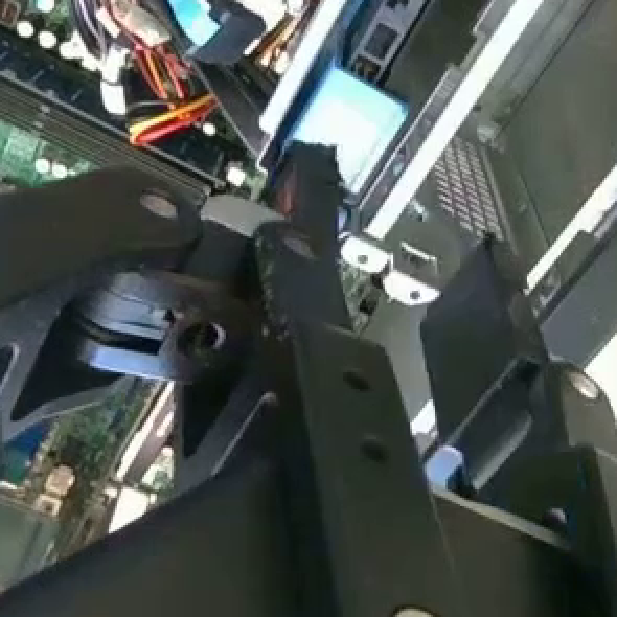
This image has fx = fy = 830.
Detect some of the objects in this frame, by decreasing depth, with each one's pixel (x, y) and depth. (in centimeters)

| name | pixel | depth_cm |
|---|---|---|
| yellow and red wire | [149, 130] | 28.6 |
| metal drive bracket | [408, 275] | 22.6 |

